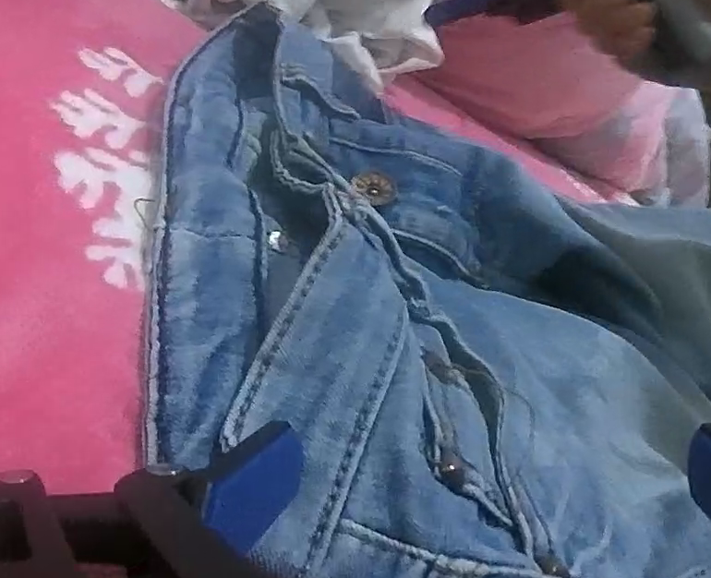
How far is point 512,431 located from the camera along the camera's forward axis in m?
0.217

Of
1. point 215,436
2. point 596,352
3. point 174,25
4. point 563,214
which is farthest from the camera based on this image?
point 174,25

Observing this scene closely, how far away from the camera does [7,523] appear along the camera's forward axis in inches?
3.49

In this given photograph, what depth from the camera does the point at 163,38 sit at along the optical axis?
350mm

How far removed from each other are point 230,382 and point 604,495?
138mm

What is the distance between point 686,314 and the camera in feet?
1.142

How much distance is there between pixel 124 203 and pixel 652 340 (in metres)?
0.265

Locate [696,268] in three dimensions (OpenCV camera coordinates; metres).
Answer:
(0.191, -0.011, 0.359)

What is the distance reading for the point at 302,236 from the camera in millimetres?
220

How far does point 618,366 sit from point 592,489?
81 millimetres

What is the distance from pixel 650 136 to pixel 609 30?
559mm

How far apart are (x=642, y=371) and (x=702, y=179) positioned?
1018mm

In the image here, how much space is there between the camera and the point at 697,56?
0.285 m

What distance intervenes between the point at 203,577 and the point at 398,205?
0.751 ft

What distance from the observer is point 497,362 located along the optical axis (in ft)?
0.805

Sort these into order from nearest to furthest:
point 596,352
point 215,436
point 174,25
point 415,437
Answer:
point 215,436 < point 415,437 < point 596,352 < point 174,25

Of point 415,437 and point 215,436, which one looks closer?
point 215,436

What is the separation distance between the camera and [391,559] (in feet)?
0.512

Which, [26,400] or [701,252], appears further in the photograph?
[701,252]

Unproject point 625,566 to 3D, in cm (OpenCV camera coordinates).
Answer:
(8.5, 9.3, 20.3)

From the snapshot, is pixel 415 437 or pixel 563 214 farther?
pixel 563 214

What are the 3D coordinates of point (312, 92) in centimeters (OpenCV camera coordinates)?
(-2.2, -9.2, 32.0)

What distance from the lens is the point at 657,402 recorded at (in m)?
0.284
